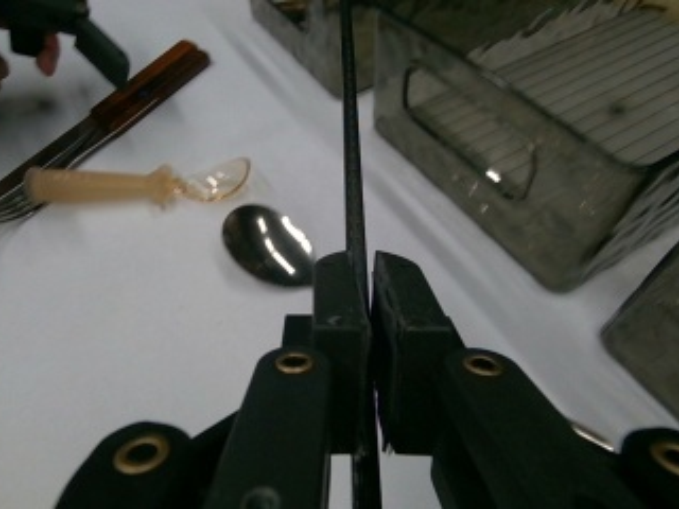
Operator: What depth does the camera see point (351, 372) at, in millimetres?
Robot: 75 mm
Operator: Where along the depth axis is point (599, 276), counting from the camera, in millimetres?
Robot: 213 mm
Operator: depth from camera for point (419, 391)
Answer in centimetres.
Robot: 7.6 cm
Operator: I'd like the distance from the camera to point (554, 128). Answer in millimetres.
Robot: 164 mm
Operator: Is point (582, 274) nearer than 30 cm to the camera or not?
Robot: Yes
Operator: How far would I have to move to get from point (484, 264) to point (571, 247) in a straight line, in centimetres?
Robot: 3.9 cm
